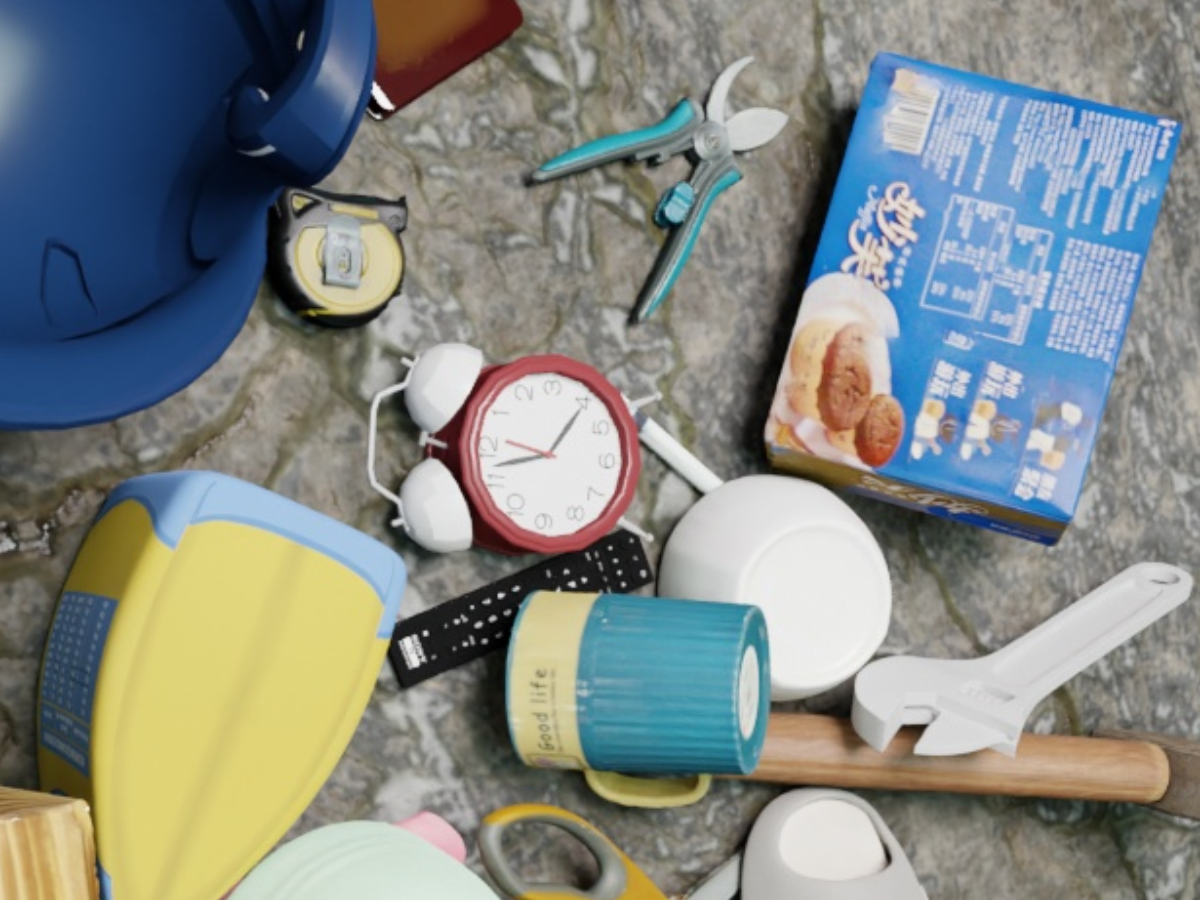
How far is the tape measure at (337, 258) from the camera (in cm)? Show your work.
Opposite edges: (267, 258), (406, 258)
Actual span across the view ~ 6.2 cm
Span in pixels = 406 - 267 = 139 px
Focal length ~ 1790 px
Depth = focal length * actual span / span in pixels = 1790 * 6.2 / 139 = 79.8 cm
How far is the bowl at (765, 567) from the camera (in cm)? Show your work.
Opposite edges: (698, 499), (871, 658)
Actual span across the view ~ 11.6 cm
Span in pixels = sqrt((871 - 698)**2 + (658 - 499)**2) = 235 px
Depth = focal length * actual span / span in pixels = 1790 * 11.6 / 235 = 88.4 cm
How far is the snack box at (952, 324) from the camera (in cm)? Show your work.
Opposite edges: (1027, 87), (909, 508)
Actual span across the view ~ 21.7 cm
Span in pixels = sqrt((1027 - 909)**2 + (508 - 87)**2) = 437 px
Depth = focal length * actual span / span in pixels = 1790 * 21.7 / 437 = 88.9 cm
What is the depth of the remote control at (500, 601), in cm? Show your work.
Opposite edges: (387, 661), (646, 552)
Actual span across the view ~ 13.5 cm
Span in pixels = sqrt((646 - 387)**2 + (661 - 552)**2) = 281 px
Depth = focal length * actual span / span in pixels = 1790 * 13.5 / 281 = 86.0 cm
